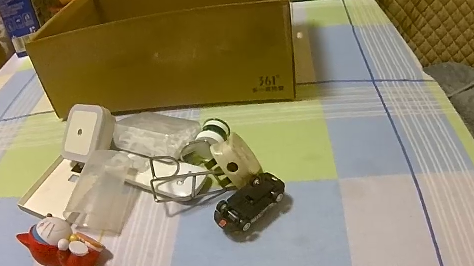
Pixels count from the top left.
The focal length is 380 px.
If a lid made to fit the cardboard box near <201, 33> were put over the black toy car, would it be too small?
No.
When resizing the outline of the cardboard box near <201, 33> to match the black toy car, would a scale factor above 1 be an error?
Yes.
